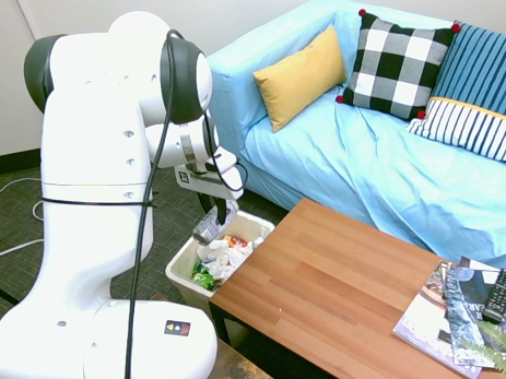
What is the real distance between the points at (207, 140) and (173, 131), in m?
0.071
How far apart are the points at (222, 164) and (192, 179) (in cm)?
13.0
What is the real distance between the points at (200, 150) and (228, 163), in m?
0.120
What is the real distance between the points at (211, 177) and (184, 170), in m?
0.093
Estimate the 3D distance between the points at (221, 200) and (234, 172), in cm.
10.4
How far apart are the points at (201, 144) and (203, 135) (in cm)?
1.9
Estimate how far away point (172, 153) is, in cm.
90.7
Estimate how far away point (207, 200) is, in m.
1.144
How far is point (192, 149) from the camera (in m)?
0.912
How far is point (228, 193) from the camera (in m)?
1.056
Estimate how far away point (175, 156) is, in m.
0.914
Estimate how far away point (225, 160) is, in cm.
102.7
